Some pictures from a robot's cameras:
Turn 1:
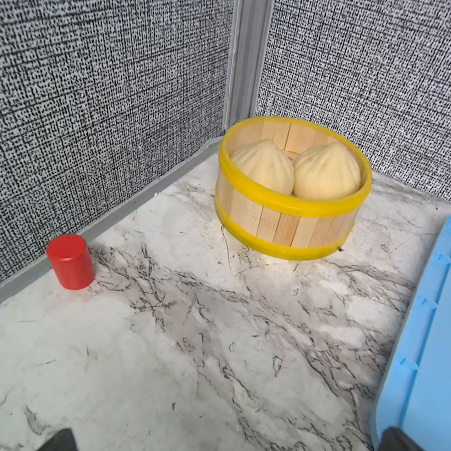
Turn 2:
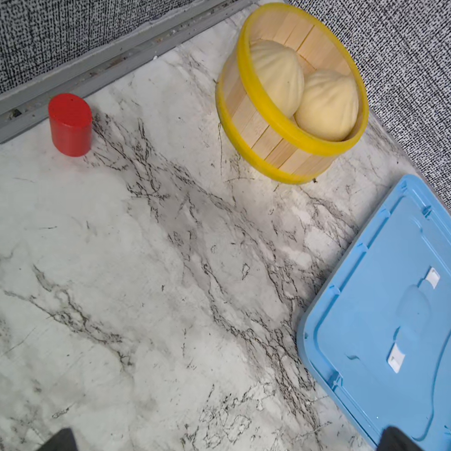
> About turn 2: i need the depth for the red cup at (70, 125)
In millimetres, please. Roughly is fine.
228
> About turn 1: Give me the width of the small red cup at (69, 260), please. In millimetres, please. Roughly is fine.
31
